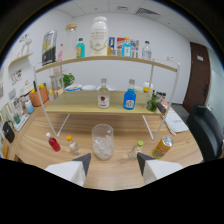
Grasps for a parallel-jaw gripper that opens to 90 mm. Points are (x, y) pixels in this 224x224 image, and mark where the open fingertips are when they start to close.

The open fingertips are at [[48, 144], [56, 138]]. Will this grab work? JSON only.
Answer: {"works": true}

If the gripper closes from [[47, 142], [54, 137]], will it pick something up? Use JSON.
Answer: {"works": true}

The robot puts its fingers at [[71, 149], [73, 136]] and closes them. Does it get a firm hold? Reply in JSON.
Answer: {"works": true}

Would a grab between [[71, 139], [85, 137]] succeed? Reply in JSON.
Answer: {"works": false, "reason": "finger_hits_object"}

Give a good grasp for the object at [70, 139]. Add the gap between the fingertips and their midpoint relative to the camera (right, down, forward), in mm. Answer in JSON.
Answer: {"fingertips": [[63, 144], [80, 142]], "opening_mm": 66, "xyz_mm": [-143, 110, 271]}

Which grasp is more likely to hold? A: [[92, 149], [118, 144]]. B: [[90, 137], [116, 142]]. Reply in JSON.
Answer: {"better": "B", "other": "slips"}

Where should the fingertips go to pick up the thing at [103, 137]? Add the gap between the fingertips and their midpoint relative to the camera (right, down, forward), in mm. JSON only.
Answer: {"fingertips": [[89, 137], [116, 136]], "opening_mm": 83, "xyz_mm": [-27, 76, 258]}

